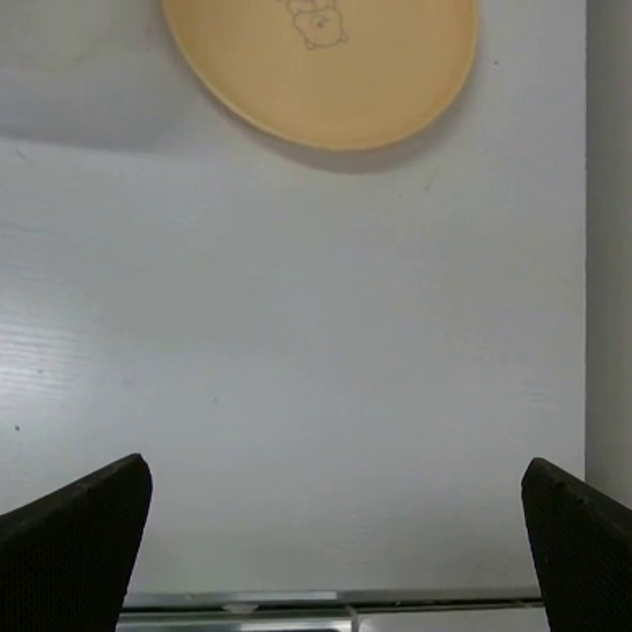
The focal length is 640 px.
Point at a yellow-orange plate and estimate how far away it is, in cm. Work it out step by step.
Location: (329, 74)
Opposite edges: (199, 74), (466, 74)
Span in the image = 466 - 199 = 267 px
True span ~ 17.0 cm
Depth = focal length * true span / span in the image = 640 * 17.0 / 267 = 40.7 cm
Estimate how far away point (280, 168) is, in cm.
39.2
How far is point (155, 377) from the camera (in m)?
0.367
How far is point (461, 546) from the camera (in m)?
0.408
